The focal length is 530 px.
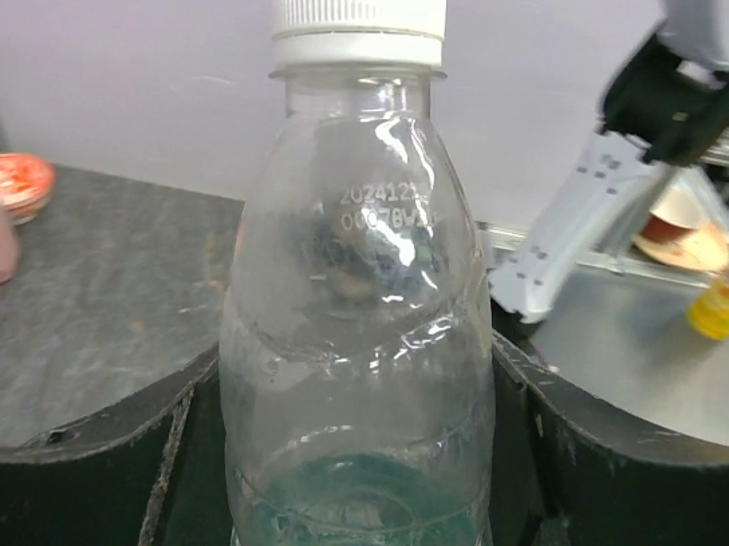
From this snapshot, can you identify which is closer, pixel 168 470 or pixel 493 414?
pixel 168 470

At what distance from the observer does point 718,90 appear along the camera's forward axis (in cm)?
39.6

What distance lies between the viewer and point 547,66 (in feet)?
2.252

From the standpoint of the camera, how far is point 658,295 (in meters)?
0.821

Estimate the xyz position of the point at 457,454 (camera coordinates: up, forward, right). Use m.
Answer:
(-0.033, 0.095, 0.017)

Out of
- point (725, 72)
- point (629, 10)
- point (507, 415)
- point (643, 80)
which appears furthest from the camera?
point (629, 10)

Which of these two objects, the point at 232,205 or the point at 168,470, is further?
the point at 232,205

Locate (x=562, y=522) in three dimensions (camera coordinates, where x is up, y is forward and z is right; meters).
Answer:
(-0.037, 0.077, 0.029)

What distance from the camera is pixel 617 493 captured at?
0.060 m

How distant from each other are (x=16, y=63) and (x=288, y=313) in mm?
878

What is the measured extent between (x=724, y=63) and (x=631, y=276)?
1.698 feet

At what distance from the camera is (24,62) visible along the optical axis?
2.455ft

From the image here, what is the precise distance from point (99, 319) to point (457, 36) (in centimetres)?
56.7

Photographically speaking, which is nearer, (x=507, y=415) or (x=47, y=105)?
(x=507, y=415)

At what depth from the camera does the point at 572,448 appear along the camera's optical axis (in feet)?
0.241

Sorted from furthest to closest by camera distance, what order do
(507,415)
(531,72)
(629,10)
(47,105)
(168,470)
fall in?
(47,105) > (531,72) > (629,10) > (507,415) > (168,470)

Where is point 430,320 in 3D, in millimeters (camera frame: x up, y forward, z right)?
(-8, 92, 12)

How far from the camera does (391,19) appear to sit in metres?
0.082

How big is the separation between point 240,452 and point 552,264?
1.510ft

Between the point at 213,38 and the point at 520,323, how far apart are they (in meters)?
0.541

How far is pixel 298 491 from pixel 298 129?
6.4 cm

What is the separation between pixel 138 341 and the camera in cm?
61.4

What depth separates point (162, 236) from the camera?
0.738m
